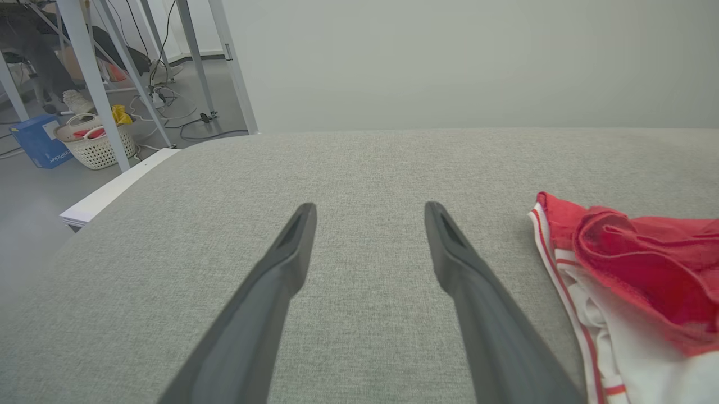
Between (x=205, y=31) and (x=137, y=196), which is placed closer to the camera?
(x=137, y=196)

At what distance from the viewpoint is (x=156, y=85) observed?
204.2 centimetres

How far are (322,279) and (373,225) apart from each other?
2.68 inches

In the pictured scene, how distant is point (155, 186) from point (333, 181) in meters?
0.239

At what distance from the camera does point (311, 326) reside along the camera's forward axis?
18.4 centimetres

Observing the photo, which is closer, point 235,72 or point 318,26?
point 318,26

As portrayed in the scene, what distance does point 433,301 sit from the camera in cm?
19.1

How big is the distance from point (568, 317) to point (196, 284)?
0.272m

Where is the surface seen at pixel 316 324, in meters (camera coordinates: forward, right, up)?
(0.185, -0.029, -0.090)

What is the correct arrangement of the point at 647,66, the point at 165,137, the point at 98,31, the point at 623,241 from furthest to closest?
the point at 98,31 → the point at 165,137 → the point at 647,66 → the point at 623,241

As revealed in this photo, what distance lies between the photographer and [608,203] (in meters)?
0.253

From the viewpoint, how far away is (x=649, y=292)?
0.157 metres

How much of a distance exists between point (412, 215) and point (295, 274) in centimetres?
19.2

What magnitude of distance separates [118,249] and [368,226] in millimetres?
241

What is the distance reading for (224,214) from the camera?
0.917ft

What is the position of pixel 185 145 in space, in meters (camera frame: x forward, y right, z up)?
(1.299, -0.835, 0.232)

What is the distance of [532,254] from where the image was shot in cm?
21.4

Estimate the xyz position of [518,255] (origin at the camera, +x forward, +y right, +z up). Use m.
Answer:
(0.214, 0.127, -0.049)

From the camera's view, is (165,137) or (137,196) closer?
(137,196)

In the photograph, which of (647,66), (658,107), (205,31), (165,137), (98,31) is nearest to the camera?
(647,66)

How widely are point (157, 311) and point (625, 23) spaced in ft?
2.719

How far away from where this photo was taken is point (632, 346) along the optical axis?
0.144 m

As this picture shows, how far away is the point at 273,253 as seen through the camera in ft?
0.257
